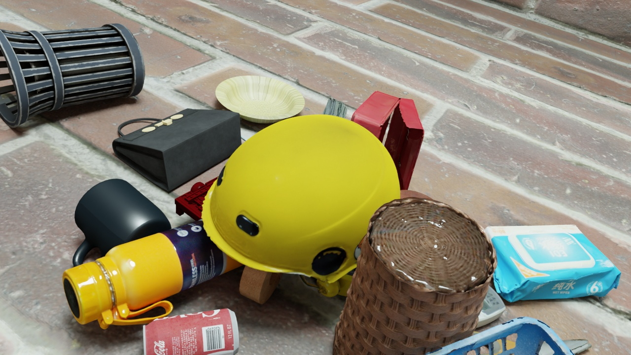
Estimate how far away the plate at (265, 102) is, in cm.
95.2
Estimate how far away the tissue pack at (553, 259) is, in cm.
69.9
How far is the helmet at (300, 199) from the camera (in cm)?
53.6
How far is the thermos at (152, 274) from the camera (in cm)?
54.2
